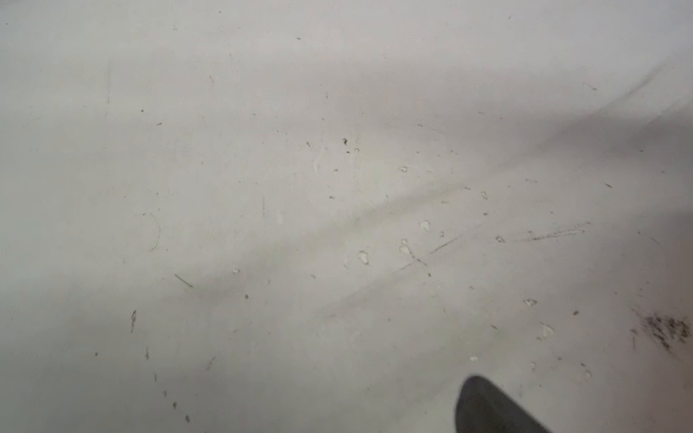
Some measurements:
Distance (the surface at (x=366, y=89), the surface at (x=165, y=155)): 12 centimeters
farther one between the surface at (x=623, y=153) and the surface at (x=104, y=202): The surface at (x=623, y=153)
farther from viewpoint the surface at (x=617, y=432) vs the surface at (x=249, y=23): The surface at (x=249, y=23)
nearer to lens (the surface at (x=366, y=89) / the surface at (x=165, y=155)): The surface at (x=165, y=155)
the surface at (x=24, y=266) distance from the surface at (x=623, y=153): 28 centimeters
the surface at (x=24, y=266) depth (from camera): 17 centimeters
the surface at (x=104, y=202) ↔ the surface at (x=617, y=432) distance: 21 centimeters
